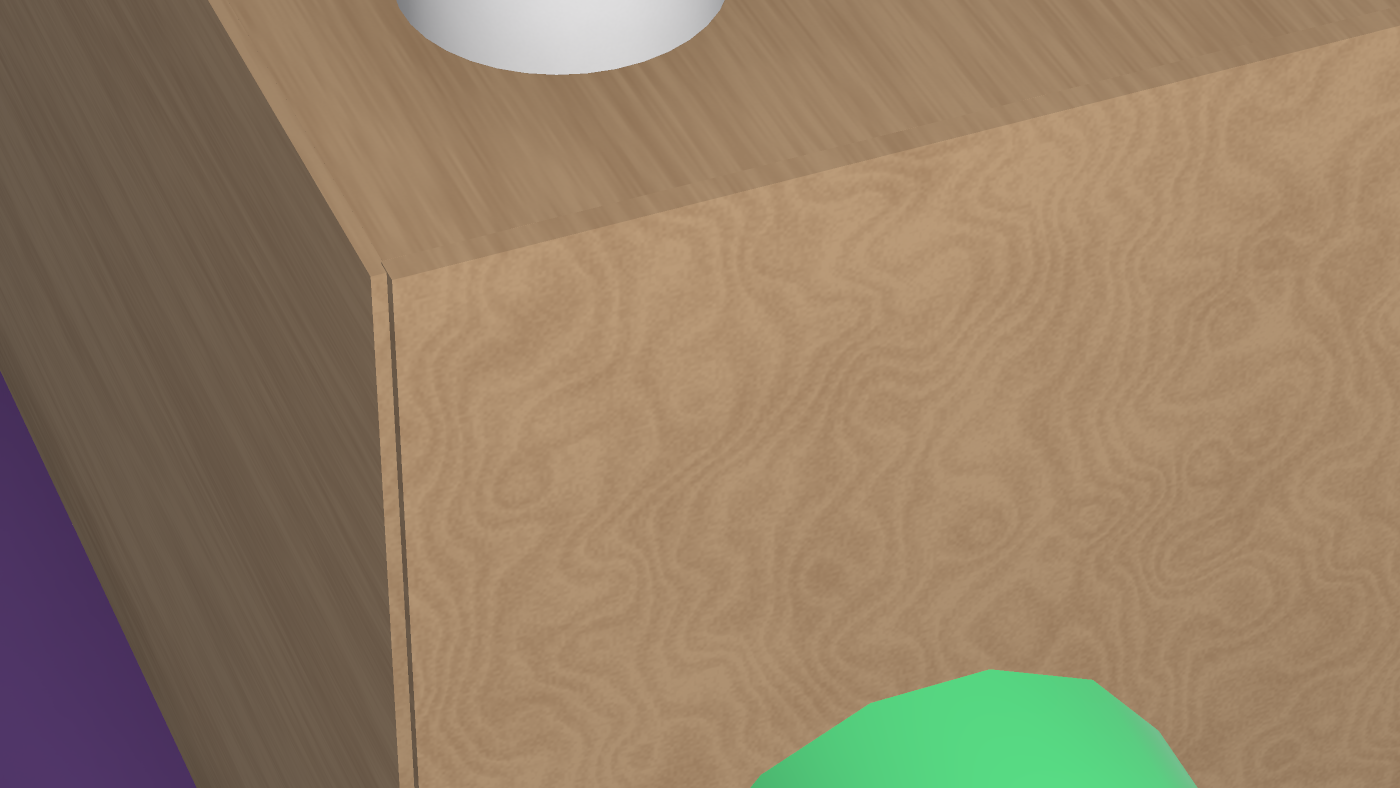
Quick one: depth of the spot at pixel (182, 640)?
Judging by eye, the spot at pixel (182, 640) is 48 inches from the camera.
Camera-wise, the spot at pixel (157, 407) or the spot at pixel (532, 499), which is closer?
From the camera's viewpoint, the closer of the spot at pixel (157, 407) and the spot at pixel (532, 499) is the spot at pixel (532, 499).
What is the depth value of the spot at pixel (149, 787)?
The spot at pixel (149, 787) appears at a camera distance of 49 inches.
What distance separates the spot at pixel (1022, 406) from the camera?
From the lens, the spot at pixel (1022, 406) is about 39 inches away.
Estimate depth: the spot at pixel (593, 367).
In this image, the depth of the spot at pixel (593, 367) is roughly 37 inches.
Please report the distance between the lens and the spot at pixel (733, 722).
Measured from the camera, the spot at pixel (733, 722) is 40 inches away.
